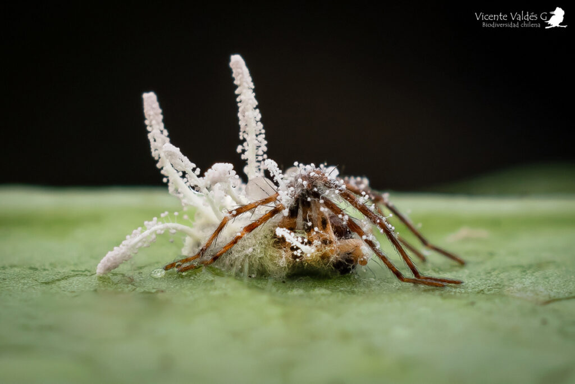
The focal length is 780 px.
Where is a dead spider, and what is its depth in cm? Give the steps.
Pixel: (272, 207)
Endpoints: (165, 181), (461, 262)
Span in pixels = √((461 - 165)² + (262 - 181)²) = 307 px
Physical span ≈ 1.1 cm
Distance from the camera = focal length · physical span / span in pixels = 780 · 1.1 / 307 = 2.8 cm
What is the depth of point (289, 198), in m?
0.028
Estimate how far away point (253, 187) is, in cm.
2.9
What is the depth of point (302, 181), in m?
0.028
